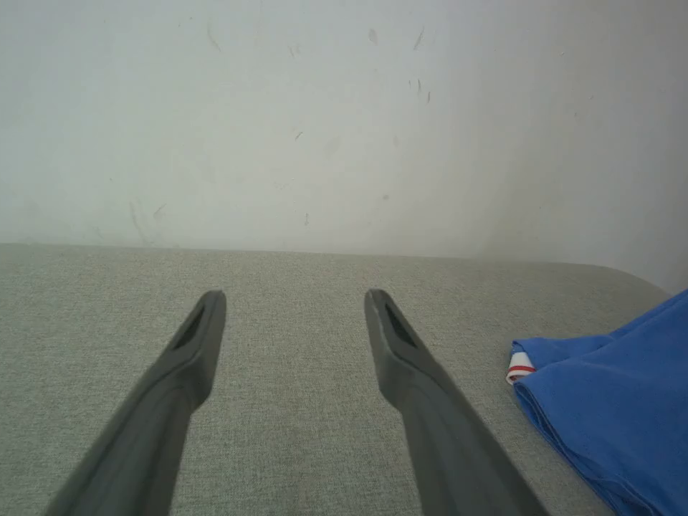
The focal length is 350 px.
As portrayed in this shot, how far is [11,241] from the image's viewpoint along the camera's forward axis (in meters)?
0.490

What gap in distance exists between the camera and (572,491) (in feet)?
0.711

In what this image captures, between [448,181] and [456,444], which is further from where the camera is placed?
[448,181]

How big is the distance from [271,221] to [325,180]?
0.354 ft

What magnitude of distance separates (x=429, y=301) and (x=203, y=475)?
0.270 meters

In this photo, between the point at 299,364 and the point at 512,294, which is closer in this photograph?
the point at 299,364

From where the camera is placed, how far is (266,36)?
17.21 inches

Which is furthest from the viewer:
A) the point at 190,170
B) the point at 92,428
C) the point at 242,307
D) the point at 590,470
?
the point at 190,170

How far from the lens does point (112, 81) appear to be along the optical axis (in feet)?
1.378

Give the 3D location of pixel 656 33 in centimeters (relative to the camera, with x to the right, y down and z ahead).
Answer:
(46.7, -33.6, 54.9)

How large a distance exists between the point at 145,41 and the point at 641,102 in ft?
2.456

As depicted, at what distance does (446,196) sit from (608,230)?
1.220ft

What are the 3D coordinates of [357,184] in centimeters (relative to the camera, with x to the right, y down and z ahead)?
(2.0, -11.6, 56.5)

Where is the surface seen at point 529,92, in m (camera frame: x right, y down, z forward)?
(0.275, -0.247, 0.551)

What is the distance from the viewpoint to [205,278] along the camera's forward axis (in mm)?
350

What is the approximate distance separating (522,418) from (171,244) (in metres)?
0.523

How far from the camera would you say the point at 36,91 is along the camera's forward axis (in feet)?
1.326

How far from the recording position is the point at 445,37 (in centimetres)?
48.6

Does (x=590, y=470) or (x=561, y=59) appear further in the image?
(x=561, y=59)

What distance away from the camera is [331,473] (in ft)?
0.638

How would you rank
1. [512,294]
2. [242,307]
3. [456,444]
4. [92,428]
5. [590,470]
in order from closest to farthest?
[456,444] → [92,428] → [590,470] → [242,307] → [512,294]

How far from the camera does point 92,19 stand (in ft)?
1.261

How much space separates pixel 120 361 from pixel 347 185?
0.414 meters
